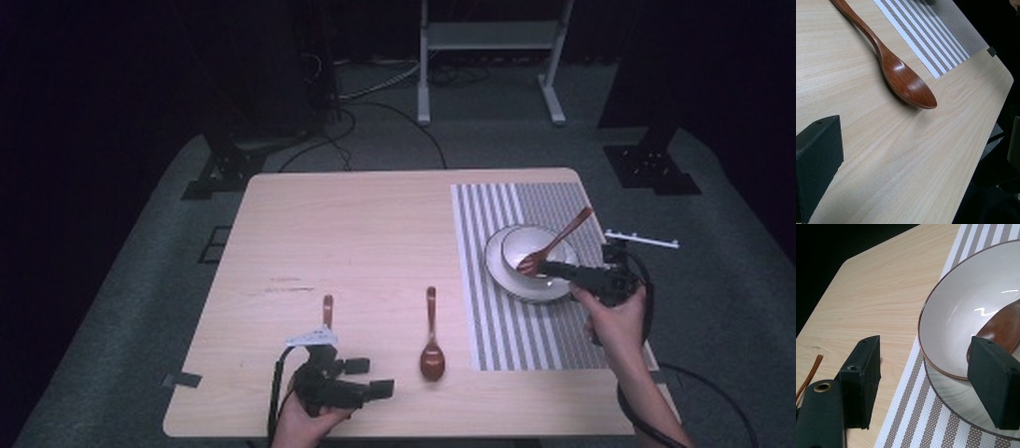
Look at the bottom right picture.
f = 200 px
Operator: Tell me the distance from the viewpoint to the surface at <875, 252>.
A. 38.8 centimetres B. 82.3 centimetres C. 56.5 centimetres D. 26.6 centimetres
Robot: C.
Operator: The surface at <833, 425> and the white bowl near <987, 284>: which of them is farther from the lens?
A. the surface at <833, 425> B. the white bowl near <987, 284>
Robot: B.
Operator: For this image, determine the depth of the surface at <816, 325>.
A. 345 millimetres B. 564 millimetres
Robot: B.
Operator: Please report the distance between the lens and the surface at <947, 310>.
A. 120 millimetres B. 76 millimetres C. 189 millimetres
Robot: C.
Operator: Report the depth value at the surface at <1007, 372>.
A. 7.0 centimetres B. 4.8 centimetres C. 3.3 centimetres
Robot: A.
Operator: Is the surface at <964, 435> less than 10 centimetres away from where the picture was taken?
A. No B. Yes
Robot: A.
